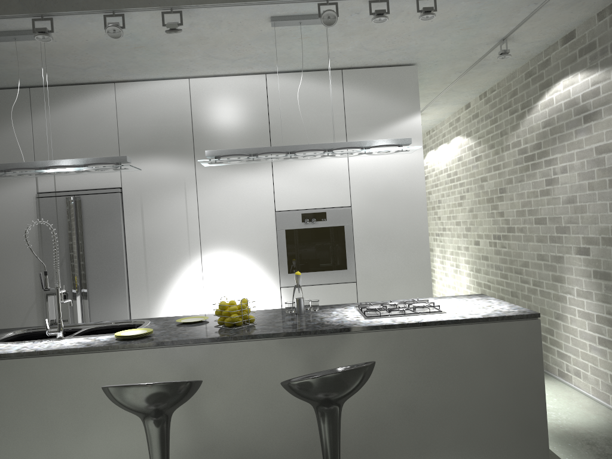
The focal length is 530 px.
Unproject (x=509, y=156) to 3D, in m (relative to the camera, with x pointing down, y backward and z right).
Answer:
(-0.78, -5.62, 2.16)

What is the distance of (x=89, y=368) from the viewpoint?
2.92m

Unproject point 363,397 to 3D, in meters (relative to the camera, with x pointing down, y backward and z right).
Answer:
(0.94, -2.98, 0.32)

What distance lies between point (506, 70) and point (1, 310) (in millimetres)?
5347

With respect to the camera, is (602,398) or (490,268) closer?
(602,398)

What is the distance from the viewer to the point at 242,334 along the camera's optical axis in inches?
117

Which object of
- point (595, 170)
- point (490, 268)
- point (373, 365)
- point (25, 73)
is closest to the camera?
point (373, 365)

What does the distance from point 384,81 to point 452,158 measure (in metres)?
3.00

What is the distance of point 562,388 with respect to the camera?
15.2 feet

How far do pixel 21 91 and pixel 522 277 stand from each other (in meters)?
5.17

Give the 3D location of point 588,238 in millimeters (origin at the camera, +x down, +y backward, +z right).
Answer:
(69, -4242, 2265)

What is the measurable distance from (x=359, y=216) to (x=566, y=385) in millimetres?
2366

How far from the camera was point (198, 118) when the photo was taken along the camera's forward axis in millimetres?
4831

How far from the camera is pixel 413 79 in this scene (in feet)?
16.1

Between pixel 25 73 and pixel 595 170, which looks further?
pixel 25 73

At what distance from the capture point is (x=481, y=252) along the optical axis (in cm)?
664

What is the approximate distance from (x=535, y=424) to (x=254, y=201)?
2.90m

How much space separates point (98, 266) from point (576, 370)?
429 cm

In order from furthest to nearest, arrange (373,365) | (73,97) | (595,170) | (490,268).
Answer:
(490,268)
(73,97)
(595,170)
(373,365)

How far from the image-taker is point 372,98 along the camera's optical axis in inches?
192

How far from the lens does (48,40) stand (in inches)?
133

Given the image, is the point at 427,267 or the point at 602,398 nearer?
the point at 602,398

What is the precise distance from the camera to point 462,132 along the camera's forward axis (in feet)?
23.1
